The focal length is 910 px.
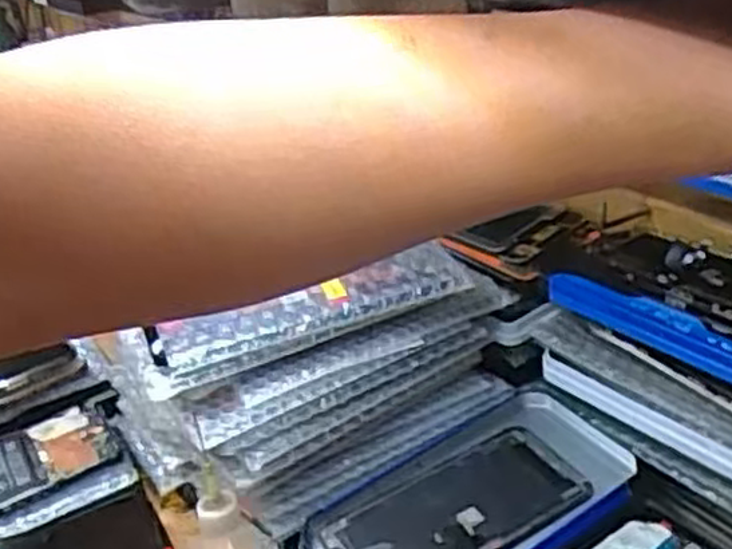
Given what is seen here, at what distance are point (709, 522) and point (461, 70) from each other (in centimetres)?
34.3

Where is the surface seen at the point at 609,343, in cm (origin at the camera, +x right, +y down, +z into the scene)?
(13.8, 3.9, 51.2)

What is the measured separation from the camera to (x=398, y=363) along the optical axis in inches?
20.22

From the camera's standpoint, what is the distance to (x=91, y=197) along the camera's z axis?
0.242 metres

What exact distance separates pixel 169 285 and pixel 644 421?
0.323m

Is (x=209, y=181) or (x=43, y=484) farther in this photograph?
(x=43, y=484)

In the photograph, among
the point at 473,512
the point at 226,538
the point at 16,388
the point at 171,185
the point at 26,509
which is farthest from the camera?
the point at 16,388

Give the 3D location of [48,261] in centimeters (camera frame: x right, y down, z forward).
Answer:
(-8.5, -0.3, 24.9)

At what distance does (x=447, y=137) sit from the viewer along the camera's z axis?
0.251 meters

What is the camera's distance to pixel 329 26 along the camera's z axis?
0.883ft

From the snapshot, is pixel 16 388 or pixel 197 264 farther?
pixel 16 388

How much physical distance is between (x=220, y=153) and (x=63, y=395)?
17.33 inches

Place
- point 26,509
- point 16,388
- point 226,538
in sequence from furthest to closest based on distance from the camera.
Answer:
point 16,388
point 26,509
point 226,538

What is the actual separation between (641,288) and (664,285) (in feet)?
0.043

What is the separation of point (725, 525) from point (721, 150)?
30.1cm

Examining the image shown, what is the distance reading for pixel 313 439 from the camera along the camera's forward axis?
0.488m

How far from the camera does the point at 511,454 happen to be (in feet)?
1.720

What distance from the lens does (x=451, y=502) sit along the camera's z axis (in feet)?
1.614

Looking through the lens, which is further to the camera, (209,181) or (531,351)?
(531,351)

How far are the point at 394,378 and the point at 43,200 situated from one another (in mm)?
303

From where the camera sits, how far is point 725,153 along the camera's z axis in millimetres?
253

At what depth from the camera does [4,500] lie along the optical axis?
548 mm

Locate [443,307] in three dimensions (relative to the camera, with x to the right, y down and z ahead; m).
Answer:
(0.044, 0.019, 0.519)
